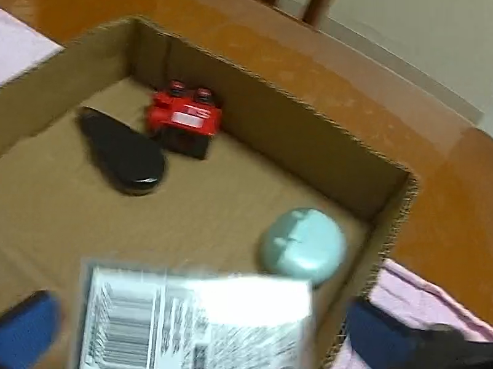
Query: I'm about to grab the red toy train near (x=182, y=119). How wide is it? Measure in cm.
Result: The real-world width of the red toy train near (x=182, y=119) is close to 5.3 cm.
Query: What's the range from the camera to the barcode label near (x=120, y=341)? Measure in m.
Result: The barcode label near (x=120, y=341) has a depth from the camera of 0.136 m.
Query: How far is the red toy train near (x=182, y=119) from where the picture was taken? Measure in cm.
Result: The camera sees the red toy train near (x=182, y=119) at a depth of 32.1 cm.
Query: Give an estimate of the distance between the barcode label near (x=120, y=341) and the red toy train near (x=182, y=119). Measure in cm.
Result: The real-world distance between the barcode label near (x=120, y=341) and the red toy train near (x=182, y=119) is approximately 21.0 cm.
